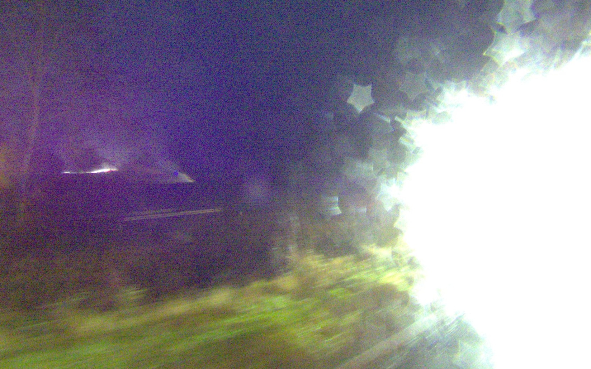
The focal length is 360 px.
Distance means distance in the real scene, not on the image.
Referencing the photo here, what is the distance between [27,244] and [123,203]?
4173 centimetres

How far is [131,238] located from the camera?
84.3ft

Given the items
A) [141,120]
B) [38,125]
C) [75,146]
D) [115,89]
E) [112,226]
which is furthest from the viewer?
[112,226]

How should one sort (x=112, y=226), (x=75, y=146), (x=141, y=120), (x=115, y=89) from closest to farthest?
(x=75, y=146) → (x=115, y=89) → (x=141, y=120) → (x=112, y=226)

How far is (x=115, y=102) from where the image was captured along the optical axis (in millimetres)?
22794

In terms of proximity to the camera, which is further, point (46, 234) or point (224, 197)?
point (224, 197)

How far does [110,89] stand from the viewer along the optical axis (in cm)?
2289

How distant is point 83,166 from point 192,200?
4201 cm

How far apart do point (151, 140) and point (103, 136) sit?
3.10m

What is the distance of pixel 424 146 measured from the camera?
45.1 m

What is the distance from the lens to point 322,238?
16846mm

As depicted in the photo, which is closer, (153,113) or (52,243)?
(52,243)

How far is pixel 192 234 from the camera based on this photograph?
33675mm

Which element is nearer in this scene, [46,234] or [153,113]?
[46,234]

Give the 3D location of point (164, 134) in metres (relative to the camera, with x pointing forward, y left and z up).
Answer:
(23.72, 8.81, 3.21)

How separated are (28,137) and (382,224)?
65.0 feet

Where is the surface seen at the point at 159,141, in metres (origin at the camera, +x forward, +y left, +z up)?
(23.54, 9.09, 2.74)

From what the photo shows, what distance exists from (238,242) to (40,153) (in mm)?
14017

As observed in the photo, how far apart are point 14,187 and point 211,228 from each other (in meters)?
17.7

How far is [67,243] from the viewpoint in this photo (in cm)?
2201

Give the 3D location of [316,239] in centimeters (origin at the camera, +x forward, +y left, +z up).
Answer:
(1960, -113, -290)

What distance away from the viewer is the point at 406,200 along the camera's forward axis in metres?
24.4

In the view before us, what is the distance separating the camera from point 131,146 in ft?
76.9
